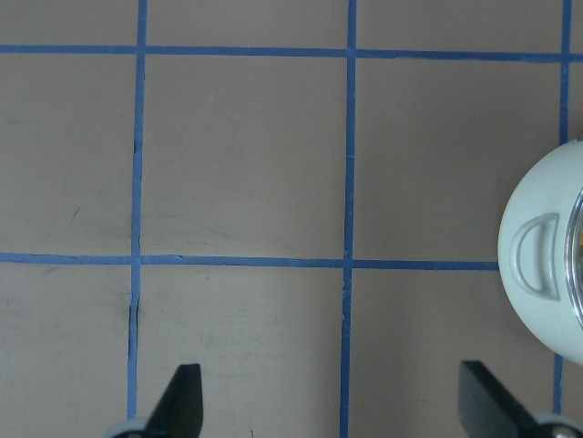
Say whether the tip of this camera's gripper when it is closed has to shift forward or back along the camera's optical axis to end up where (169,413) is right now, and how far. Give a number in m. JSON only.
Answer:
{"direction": "back", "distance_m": 0.046}

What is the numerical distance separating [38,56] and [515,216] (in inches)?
21.55

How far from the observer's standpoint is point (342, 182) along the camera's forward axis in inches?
18.73

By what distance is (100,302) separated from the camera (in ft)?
1.560

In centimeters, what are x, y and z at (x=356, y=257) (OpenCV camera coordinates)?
(6.9, 4.4, 47.5)

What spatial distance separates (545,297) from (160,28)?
0.477 meters

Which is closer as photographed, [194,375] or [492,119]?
[194,375]

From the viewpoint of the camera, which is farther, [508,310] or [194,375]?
[508,310]

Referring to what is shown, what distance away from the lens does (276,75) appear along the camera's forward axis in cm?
47.8

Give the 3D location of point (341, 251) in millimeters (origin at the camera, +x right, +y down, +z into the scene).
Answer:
(51, 37, 475)

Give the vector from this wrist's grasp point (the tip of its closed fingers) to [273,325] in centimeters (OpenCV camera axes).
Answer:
(-3.6, 6.2, 31.4)

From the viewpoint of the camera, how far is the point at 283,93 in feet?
1.566

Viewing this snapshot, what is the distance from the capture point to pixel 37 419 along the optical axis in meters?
0.474

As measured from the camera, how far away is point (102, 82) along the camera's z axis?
47.9 centimetres

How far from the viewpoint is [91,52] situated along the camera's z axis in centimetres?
47.9

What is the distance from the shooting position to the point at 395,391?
1.550ft

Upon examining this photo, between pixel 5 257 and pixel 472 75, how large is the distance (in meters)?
0.568

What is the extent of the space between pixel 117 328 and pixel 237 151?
0.241 metres

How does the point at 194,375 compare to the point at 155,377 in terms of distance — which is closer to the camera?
the point at 194,375

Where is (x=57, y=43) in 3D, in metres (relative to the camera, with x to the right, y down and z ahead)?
(-0.272, -0.200, 0.479)

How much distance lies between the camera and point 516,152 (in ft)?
1.558

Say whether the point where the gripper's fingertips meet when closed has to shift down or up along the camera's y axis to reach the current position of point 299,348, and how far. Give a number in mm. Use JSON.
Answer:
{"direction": "down", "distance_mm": 87}

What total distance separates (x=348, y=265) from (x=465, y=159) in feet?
0.587

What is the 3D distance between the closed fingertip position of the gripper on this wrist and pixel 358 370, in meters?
0.337

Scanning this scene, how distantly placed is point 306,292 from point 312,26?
30.0cm
